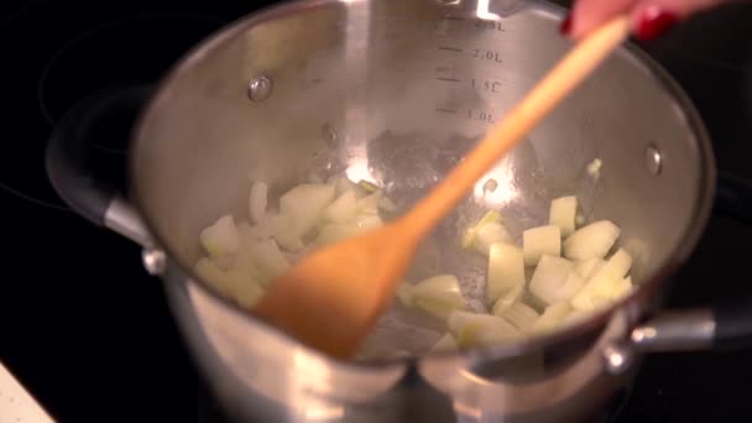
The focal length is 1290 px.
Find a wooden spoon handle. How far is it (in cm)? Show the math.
Pixel: (516, 125)
Endpoints: (410, 231), (625, 16)
Size in pixels = √((625 - 410)² + (231 - 16)²) = 304 px
Real size ≈ 11.0 cm
Distance = focal length × real size / size in pixels = 1290 × 11.0 / 304 = 46.7 cm
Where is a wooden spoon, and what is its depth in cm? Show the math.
Pixel: (387, 250)
Endpoints: (294, 335), (628, 24)
Size in pixels = √((628 - 294)² + (335 - 24)²) = 456 px
Real size ≈ 17.2 cm
Distance = focal length × real size / size in pixels = 1290 × 17.2 / 456 = 48.7 cm
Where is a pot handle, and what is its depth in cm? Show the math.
Pixel: (78, 155)
Endpoints: (90, 97), (98, 225)
Size in pixels = √((98 - 90)² + (225 - 97)²) = 128 px
Real size ≈ 4.9 cm
Distance = focal length × real size / size in pixels = 1290 × 4.9 / 128 = 49.4 cm
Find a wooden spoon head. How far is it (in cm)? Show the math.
Pixel: (339, 291)
Endpoints: (281, 329), (413, 240)
Size in pixels = √((413 - 281)² + (329 - 240)²) = 159 px
Real size ≈ 6.0 cm
Distance = focal length × real size / size in pixels = 1290 × 6.0 / 159 = 48.7 cm
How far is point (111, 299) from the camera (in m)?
0.550
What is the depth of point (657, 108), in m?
0.516
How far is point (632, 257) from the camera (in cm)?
55.7
